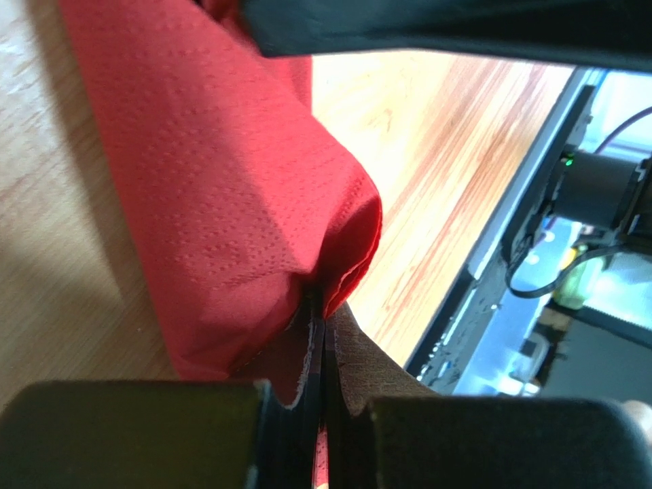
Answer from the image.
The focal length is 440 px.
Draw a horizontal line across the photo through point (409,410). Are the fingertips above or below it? above
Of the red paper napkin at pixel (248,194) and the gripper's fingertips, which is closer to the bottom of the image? the gripper's fingertips
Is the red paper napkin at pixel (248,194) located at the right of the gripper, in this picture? nope
